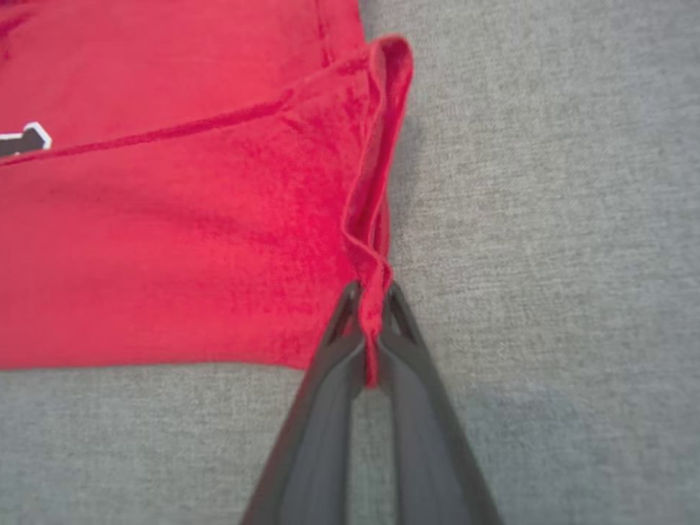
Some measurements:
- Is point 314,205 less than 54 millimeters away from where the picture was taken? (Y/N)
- N
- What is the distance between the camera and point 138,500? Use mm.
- 108 millimeters, roughly.
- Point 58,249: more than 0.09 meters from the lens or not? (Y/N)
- Y
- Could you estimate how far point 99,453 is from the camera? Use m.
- I'd say 0.113 meters.
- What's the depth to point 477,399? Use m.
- Looks like 0.092 meters.
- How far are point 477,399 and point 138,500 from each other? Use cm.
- Around 10.5 centimeters.
